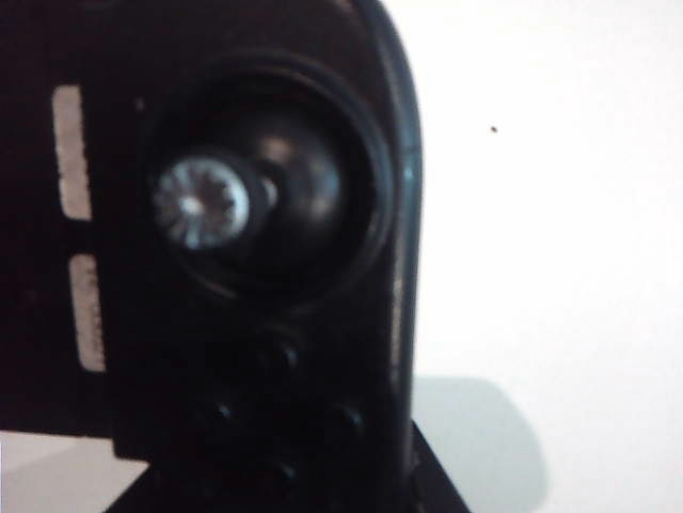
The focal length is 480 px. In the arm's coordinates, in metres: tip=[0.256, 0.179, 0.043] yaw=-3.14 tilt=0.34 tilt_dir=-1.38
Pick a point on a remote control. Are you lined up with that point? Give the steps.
Remote control: at (257, 268)
Where the gripper would land: (302, 444)
Offset right in the image ≈ -0.004 m
Offset up in the image ≈ 0.040 m
Image right, in the arm's axes = (cos(yaw), sin(yaw)) = (cos(-3.14), sin(-3.14)) = (-1.000, -0.002)
Image up, in the arm's axes = (-sin(yaw), cos(yaw)) = (0.002, -1.000)
Move = offset right × image right + offset up × image up = -0.004 × (-1.000, -0.002) + 0.040 × (0.002, -1.000) = (0.004, -0.040) m
Goal = tip + move = (0.256, 0.179) + (0.004, -0.040) = (0.260, 0.139) m
Distance to move = √(0.004² + (-0.040)²) = 0.040 m
Lined up (within 0.02 m)? 0.040 ≥ 0.02, so no
